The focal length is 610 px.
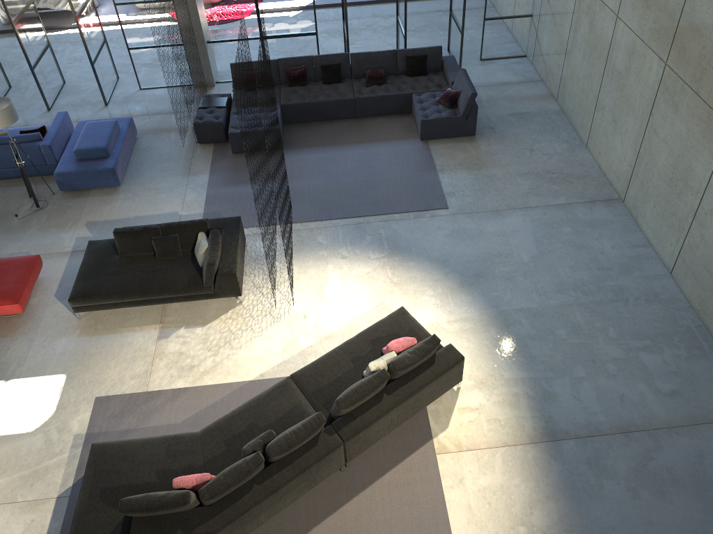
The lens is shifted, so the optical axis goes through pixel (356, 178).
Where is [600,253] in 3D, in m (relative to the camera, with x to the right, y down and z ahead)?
(3.26, 1.01, 8.17)

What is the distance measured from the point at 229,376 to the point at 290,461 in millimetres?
1641

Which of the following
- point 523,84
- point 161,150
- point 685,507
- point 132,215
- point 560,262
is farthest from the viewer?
point 523,84

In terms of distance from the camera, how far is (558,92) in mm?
10979

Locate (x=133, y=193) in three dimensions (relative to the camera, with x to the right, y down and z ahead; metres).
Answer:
(-3.50, 0.25, 9.59)

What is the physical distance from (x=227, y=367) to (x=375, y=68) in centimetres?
615

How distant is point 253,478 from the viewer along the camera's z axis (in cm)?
548

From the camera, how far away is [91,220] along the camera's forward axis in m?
9.14

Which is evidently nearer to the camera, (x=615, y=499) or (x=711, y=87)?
(x=615, y=499)

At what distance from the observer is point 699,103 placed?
6900 mm

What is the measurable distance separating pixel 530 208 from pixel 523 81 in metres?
3.66

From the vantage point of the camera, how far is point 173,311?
772 cm

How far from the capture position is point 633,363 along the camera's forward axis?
22.5ft

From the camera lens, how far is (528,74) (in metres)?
11.9

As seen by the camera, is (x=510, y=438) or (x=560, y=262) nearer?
(x=510, y=438)

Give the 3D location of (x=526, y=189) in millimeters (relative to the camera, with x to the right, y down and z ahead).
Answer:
(2577, 176, 9248)

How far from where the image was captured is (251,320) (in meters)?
7.56

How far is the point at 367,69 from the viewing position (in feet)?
36.4

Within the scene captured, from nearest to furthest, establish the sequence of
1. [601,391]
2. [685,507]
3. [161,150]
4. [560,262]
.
1. [685,507]
2. [601,391]
3. [560,262]
4. [161,150]

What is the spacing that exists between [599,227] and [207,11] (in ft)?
25.3

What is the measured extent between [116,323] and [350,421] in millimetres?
3452

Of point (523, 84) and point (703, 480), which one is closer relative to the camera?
point (703, 480)

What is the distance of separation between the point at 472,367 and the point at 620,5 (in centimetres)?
535
